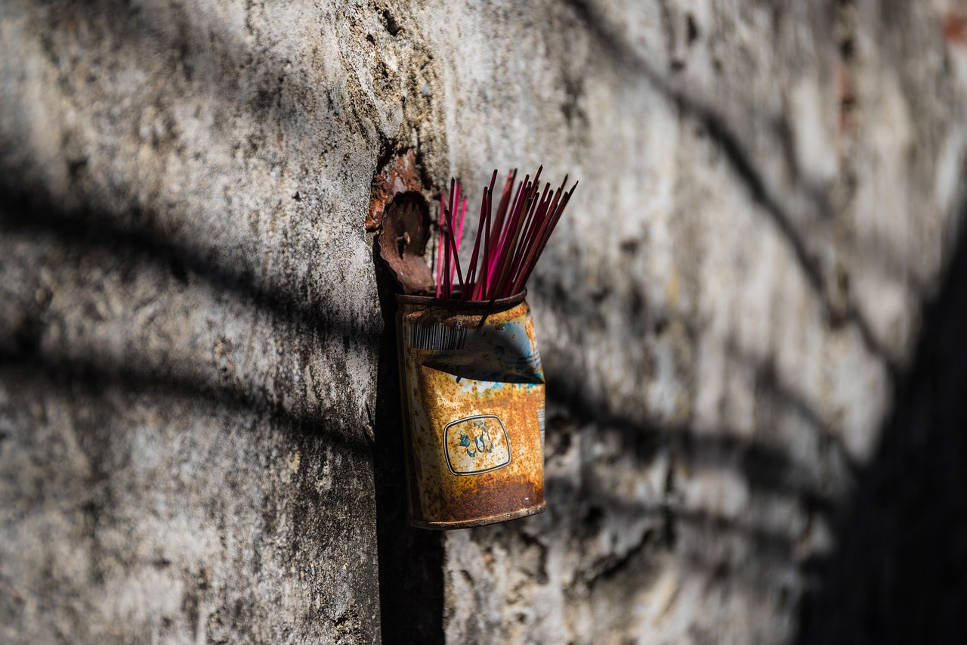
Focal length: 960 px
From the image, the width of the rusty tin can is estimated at 6.9 centimetres.
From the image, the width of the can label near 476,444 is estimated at 3.1 centimetres.
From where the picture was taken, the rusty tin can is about 47.2 centimetres away.
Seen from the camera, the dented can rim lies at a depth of 47.5 centimetres.
